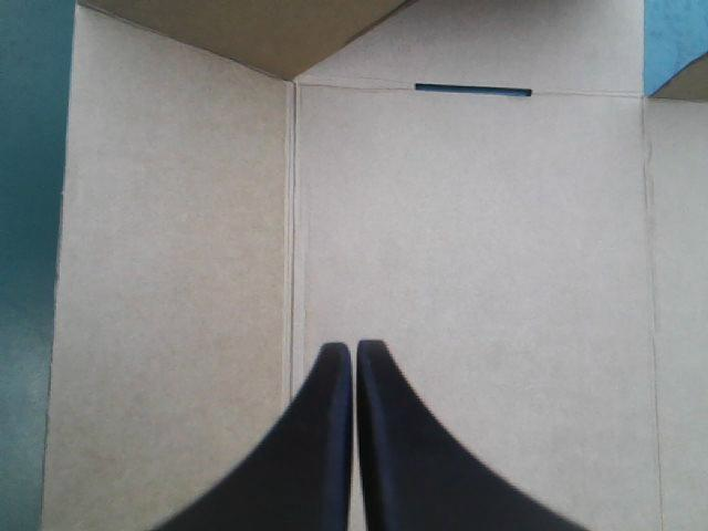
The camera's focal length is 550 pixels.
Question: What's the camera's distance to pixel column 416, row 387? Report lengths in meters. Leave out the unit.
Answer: 0.259

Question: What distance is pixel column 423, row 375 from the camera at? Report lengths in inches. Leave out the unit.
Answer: 10.2

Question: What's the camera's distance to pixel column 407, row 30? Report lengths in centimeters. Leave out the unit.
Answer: 27.7

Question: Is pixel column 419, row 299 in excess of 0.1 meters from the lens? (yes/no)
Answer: yes

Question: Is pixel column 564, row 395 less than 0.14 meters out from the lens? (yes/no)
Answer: no

